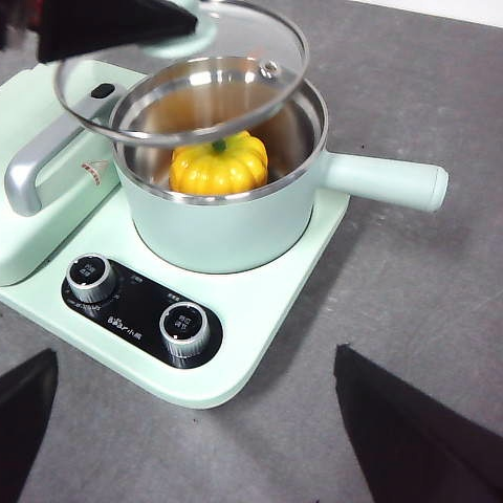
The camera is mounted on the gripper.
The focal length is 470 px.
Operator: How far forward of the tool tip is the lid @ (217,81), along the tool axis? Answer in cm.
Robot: 30.2 cm.
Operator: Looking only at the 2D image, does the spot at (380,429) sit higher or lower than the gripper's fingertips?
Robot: Lower.
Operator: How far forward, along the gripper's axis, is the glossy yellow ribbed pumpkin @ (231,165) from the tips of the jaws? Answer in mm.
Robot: 252 mm.
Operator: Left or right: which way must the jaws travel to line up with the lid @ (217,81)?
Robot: Right.
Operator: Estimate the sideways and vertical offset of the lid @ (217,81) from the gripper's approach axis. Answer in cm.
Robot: 1.9 cm to the right, 6.1 cm up.
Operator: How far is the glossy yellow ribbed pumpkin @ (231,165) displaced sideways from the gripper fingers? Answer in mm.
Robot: 28 mm to the right.
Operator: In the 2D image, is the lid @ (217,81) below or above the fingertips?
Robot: Above.
